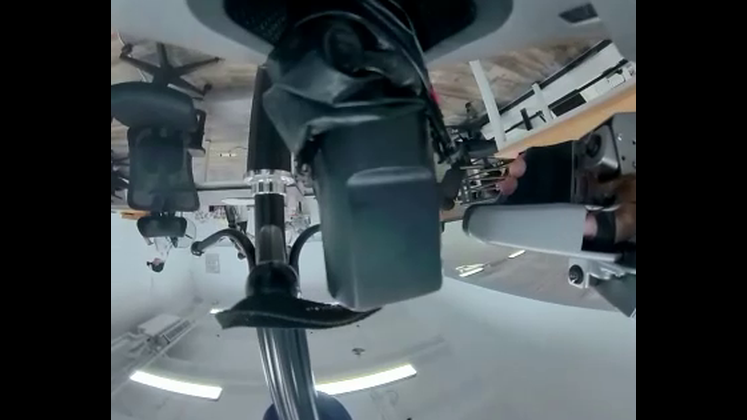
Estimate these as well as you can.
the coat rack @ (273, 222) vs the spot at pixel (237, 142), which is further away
the spot at pixel (237, 142)
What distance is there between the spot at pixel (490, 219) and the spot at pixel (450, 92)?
about 6.4 feet
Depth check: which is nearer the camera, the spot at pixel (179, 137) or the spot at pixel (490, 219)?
the spot at pixel (490, 219)
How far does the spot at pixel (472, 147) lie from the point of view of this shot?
about 6.3 feet
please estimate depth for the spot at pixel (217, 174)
about 9.0 feet
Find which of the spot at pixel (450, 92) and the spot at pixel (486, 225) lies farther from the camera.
the spot at pixel (450, 92)
